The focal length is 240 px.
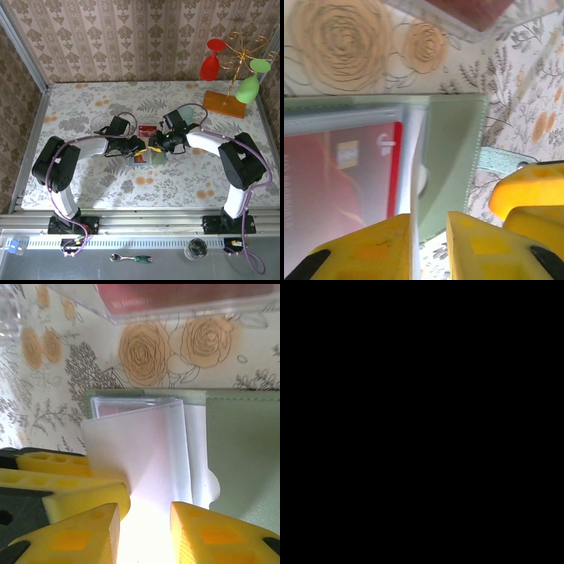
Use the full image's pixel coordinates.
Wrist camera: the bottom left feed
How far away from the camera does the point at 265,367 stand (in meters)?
0.10

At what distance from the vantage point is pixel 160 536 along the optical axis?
0.13 m

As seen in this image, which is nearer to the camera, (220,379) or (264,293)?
(264,293)

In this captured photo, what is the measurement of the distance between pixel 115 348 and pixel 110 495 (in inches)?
3.76

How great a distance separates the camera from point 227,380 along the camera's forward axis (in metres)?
0.11

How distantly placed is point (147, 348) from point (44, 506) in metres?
0.10

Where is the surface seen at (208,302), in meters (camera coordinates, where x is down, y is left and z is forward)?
(-0.055, -0.031, 0.107)

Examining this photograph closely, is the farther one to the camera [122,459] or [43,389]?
[43,389]

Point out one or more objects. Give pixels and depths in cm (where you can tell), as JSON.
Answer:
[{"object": "card holder", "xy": [266, 454], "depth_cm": 10.4}, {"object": "translucent sleeve leaf", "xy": [140, 448], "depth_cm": 11.6}, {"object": "clear case", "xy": [189, 306]}]

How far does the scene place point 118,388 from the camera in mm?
164

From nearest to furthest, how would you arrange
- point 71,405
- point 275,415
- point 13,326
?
point 275,415 → point 71,405 → point 13,326

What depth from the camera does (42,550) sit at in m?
0.06

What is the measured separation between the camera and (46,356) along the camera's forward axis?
8.61 inches

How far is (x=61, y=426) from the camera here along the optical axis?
236 mm

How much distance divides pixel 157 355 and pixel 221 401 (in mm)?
45

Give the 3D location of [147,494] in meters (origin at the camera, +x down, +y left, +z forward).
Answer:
(0.037, -0.004, 0.122)

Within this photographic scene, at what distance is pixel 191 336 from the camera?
0.12 meters

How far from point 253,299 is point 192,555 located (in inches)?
3.81
